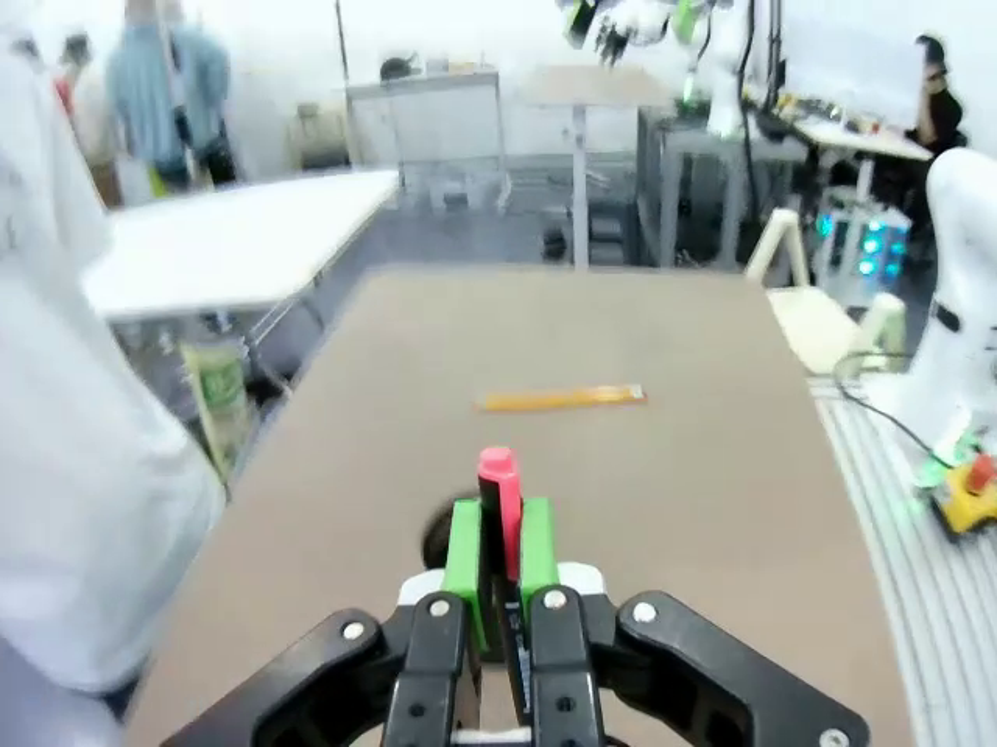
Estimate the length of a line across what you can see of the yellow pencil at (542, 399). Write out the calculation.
Physical size ~ 17.1 cm
Opposite edges: (483, 404), (643, 392)
Size in the image = sqrt((643 - 483)**2 + (404 - 392)**2) = 160 px
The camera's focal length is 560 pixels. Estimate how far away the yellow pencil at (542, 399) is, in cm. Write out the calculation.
Distance from the camera = focal length * physical size / size in the image = 560 * 17.1 / 160 = 59.9 cm
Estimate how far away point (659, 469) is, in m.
0.511
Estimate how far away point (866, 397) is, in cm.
74.1
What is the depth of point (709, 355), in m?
0.638
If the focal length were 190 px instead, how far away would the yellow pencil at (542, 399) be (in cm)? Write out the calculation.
Distance from the camera = focal length * physical size / size in the image = 190 * 17.1 / 160 = 20.3 cm
